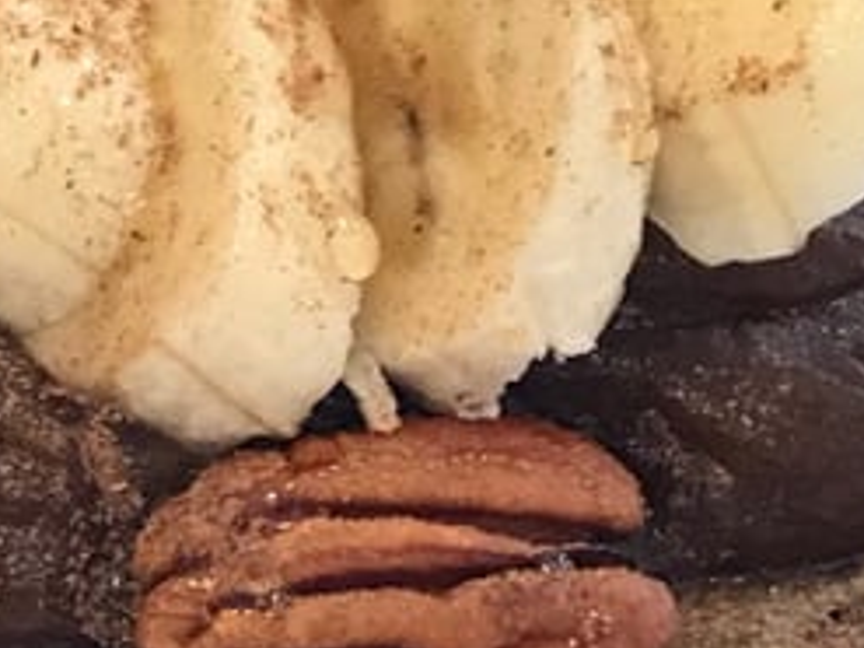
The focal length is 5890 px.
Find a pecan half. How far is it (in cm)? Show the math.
Position in the image: (404, 590)
Edge pixels: (138, 597), (655, 583)
Apparent size = √((655 − 138)² + (597 − 583)²) = 517 px
True size ≈ 3.1 cm
Depth = focal length × true size / apparent size = 5890 × 3.1 / 517 = 35.3 cm
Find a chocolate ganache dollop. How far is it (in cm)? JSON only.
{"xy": [71, 481], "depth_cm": 35.6}
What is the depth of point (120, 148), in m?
0.35
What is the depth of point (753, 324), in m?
0.36
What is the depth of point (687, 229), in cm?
36.2
